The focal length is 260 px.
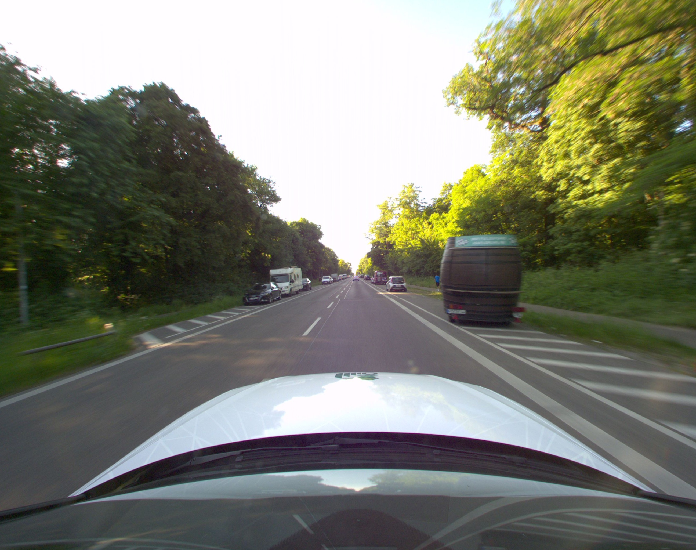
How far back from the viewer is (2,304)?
370 inches

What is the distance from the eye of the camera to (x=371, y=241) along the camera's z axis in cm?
7797

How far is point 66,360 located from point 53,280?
1171 cm

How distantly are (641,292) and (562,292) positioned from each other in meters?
2.64

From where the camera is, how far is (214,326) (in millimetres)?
9257

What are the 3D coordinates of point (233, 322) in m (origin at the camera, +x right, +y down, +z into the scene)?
(-4.48, 1.83, 9.77)

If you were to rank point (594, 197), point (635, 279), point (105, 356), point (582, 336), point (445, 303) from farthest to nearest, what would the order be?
point (594, 197) > point (635, 279) > point (445, 303) > point (582, 336) > point (105, 356)

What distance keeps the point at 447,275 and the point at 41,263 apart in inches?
695

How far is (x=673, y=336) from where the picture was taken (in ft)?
20.4

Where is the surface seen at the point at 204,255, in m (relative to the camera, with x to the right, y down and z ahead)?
(-10.37, -1.26, 18.22)

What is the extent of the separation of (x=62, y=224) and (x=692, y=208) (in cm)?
2303

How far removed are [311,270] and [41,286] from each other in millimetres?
66334

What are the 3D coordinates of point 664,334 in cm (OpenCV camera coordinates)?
(691, 133, 578)

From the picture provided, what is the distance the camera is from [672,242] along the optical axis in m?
9.44

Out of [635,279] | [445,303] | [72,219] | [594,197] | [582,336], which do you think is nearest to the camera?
[582,336]

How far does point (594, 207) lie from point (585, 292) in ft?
23.4

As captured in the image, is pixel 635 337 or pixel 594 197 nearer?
pixel 635 337

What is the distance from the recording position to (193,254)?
16.5 m

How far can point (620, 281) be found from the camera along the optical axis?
9.70 m

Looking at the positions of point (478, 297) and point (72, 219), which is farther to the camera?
point (72, 219)

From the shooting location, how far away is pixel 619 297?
949cm

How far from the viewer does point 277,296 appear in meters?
19.2

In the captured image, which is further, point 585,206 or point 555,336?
point 585,206
